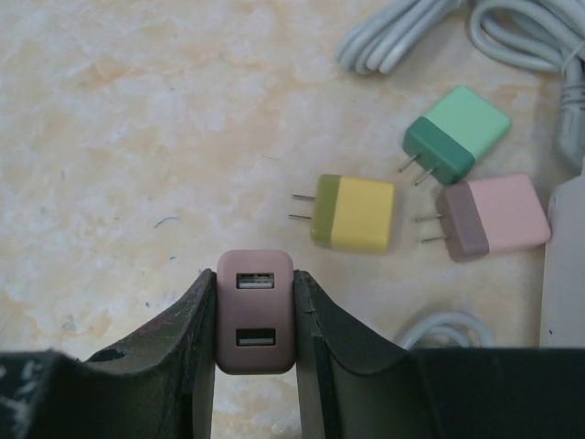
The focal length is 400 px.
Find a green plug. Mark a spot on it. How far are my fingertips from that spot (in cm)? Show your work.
Where the fingertips would meet: at (261, 276), depth ≈ 14.9 cm
Green plug: at (450, 137), depth ≈ 22.3 cm
Forward = object depth - fingertip depth = 22.3 - 14.9 = 7.4 cm
Right of the fingertips ≈ 10.5 cm
Down from the fingertips ≈ -6.8 cm
Distance = √(forward² + right² + down²) = √(7.4² + 10.5² + (-6.8)²) = 14.5 cm
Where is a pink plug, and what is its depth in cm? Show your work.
Location: (490, 215)
Edges: (474, 181), (489, 253)
Apparent span = √((489 - 474)² + (253 - 181)²) = 74 px
Real span ≈ 3.9 cm
Depth = focal length × real span / apparent span = 400 × 3.9 / 74 = 21.1 cm
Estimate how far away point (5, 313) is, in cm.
29.2
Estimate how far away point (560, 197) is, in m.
0.196
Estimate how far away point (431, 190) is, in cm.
24.4
